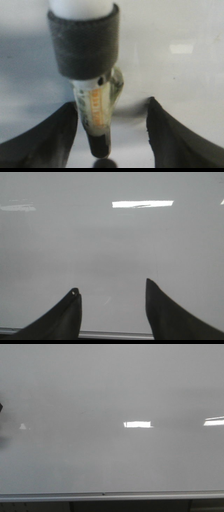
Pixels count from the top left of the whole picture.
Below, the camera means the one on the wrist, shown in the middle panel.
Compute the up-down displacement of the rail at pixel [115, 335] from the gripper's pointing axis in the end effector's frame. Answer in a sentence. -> To bring the jaws onto the rail at pixel [115, 335] vertically in the wrist view, the gripper should travel 256 mm down.
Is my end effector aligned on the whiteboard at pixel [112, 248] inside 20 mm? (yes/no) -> no
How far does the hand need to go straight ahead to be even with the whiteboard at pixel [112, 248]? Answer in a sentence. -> Along the tool axis, the whiteboard at pixel [112, 248] sits beyond the tool tip by 255 mm.
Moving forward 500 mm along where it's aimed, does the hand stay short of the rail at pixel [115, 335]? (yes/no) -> no
